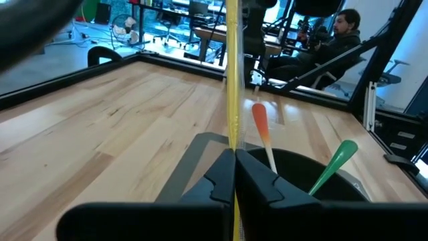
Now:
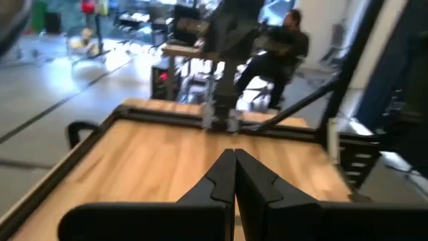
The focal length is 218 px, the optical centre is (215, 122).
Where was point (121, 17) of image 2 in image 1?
[164, 8]
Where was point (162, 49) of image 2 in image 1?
[196, 32]
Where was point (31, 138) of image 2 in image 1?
hidden
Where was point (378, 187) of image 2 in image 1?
hidden
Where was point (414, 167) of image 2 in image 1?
out of view
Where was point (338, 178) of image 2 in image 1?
[372, 141]
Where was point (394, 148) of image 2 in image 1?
out of view
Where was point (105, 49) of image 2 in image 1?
[145, 38]
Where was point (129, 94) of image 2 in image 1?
hidden
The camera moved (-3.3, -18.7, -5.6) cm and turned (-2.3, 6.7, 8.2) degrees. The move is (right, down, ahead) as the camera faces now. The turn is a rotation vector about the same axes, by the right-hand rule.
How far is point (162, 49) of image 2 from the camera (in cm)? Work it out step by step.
Match in image 1: (196, 32)
Lens distortion: small
Corrected for the turn = (196, 32) rotated by (2.3, -6.7, -8.2) degrees = (156, 25)
Disparity in y = 25 − 49 = -24 px
Pixels from centre = 25 − 122 = -97 px
Depth = (focal length × move down − pixels from centre × move ahead) ÷ disparity = (218 × (-18.7) − (-97) × (-5.6)) ÷ (-24) = (-4076.6 − 543.2) ÷ (-24) = -4619.8 ÷ (-24) = 192.5 cm
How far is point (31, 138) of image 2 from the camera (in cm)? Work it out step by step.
Match in image 1: hidden, so can't triangulate
Depth ≈ 196.9 cm
